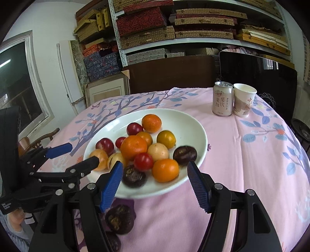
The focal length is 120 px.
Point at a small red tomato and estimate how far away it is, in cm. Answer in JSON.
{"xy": [143, 161], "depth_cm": 16.7}
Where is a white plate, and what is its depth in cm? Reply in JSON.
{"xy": [194, 128], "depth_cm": 24.9}
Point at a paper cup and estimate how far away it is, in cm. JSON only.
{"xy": [243, 100], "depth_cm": 24.7}
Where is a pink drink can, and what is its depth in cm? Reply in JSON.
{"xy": [222, 98], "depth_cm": 27.6}
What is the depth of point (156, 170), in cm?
16.5
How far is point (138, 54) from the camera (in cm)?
100.3
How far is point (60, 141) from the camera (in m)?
0.343
